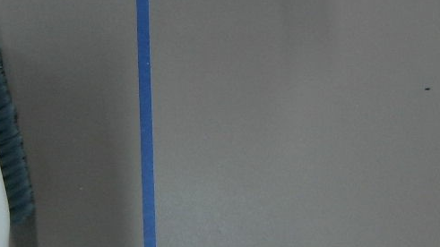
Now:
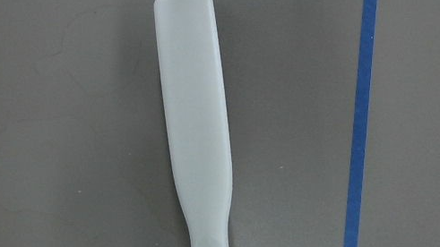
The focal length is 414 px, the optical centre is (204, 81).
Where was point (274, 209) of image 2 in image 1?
[79, 227]
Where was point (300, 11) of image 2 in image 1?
[82, 45]
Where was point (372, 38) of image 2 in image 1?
[148, 63]
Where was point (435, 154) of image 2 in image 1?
[215, 161]
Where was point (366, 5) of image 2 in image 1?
[140, 34]
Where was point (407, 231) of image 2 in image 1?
[198, 232]
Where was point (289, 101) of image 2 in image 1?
[81, 128]
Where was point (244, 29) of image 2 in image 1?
[32, 67]
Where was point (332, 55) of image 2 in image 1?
[115, 82]
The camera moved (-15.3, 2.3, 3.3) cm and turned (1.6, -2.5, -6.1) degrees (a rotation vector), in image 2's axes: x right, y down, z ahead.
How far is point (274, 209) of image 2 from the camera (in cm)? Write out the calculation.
Match in image 1: (79, 227)
Lens distortion: small
Corrected for the turn = (79, 227) rotated by (-1.6, 2.5, 6.1) degrees = (82, 225)
Shift in x = 82 - 274 = -192 px
Pixels from centre = 82 - 204 = -122 px
Depth = (focal length × move right - pixels from centre × move ahead) / shift = (414 × (-15.3) - (-122) × 3.3) / (-192) = (-6334.2 - (-402.6)) / (-192) = -5931.6 / (-192) = 30.9 cm
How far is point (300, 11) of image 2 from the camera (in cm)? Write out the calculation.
Match in image 1: (82, 45)
Lens distortion: small
Corrected for the turn = (82, 45) rotated by (-1.6, 2.5, 6.1) degrees = (105, 45)
Shift in x = 105 - 300 = -195 px
Pixels from centre = 105 - 204 = -99 px
Depth = (focal length × move right - pixels from centre × move ahead) / shift = (414 × (-15.3) - (-99) × 3.3) / (-195) = (-6334.2 - (-326.7)) / (-195) = -6007.5 / (-195) = 30.8 cm
